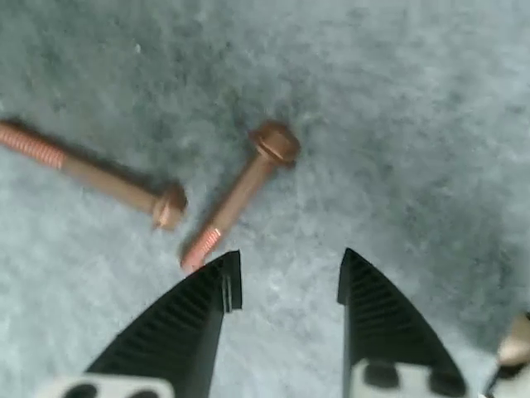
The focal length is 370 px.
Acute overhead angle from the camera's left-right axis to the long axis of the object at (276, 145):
52 degrees
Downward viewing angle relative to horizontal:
66 degrees
